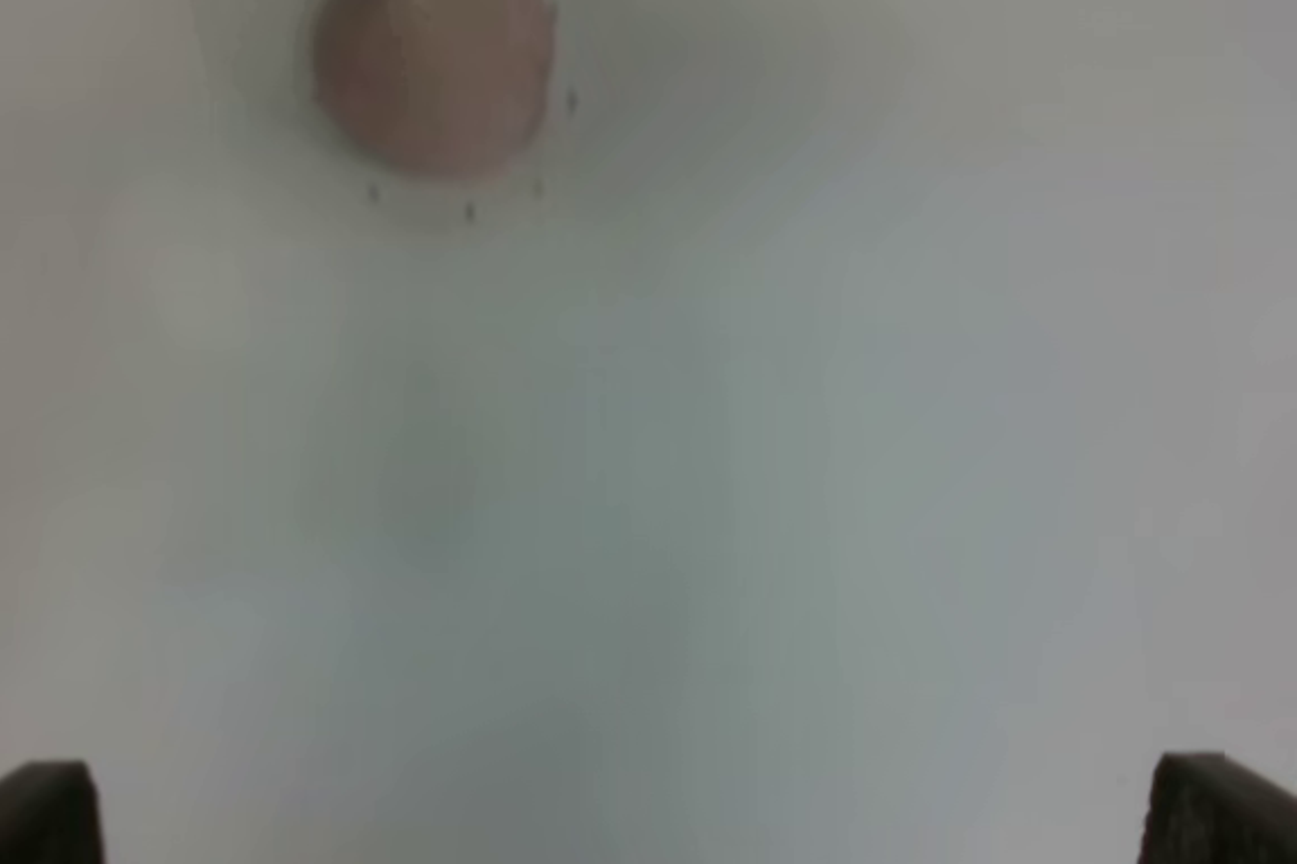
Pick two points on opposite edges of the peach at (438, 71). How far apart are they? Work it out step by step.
Real size ≈ 6.7 cm
Edges: (312, 71), (553, 71)
Size in pixels = 553 - 312 = 241 px
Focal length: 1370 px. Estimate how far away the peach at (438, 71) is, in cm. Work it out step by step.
Depth = focal length · real size / size in pixels = 1370 · 6.7 / 241 = 38.1 cm
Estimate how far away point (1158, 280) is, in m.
0.392
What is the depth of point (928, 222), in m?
0.398
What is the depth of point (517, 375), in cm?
38.5
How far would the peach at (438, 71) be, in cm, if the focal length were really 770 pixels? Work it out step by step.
Depth = focal length · real size / size in pixels = 770 · 6.7 / 241 = 21.4 cm
